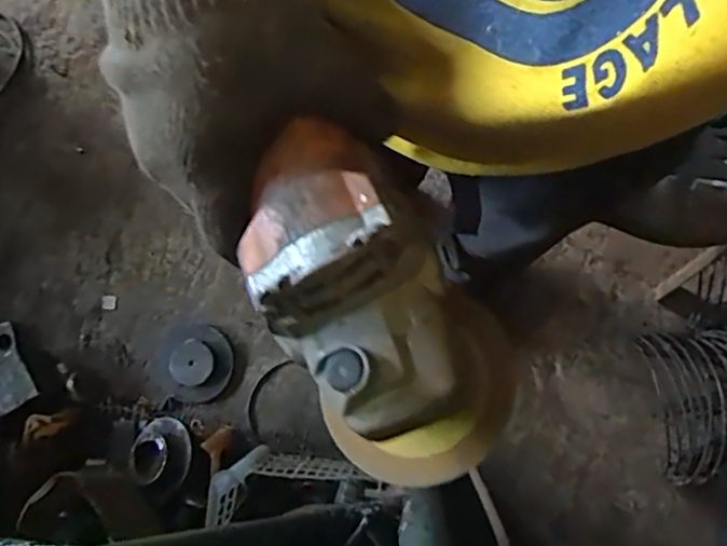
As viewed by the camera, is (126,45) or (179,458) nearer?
(126,45)

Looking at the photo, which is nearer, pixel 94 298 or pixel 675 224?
pixel 675 224

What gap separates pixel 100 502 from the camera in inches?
39.59

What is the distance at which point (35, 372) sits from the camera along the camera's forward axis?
1.132 metres

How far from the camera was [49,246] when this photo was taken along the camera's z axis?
1.207 metres

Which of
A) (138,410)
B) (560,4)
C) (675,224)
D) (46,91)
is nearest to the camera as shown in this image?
(560,4)

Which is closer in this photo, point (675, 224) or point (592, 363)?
point (675, 224)

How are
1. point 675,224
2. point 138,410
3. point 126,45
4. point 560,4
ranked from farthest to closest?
point 138,410 → point 675,224 → point 126,45 → point 560,4

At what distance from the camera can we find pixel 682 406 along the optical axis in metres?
1.055

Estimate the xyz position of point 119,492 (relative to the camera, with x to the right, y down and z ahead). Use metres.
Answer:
(-0.395, 0.355, 1.015)

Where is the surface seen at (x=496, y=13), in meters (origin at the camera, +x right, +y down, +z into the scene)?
(0.048, -0.094, 0.228)

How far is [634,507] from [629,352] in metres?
0.278

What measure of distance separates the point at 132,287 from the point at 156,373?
0.584ft

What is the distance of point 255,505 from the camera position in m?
1.015

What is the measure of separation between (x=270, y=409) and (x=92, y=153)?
61.2 cm

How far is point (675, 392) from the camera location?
1.076 meters

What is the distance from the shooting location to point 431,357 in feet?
0.774

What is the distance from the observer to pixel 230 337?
3.952 ft

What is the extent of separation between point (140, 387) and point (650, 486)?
3.129ft

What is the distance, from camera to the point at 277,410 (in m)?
1.176

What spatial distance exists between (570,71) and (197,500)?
38.06 inches

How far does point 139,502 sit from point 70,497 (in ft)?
0.379

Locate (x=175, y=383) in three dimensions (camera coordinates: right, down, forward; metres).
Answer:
(-0.351, 0.206, 1.169)
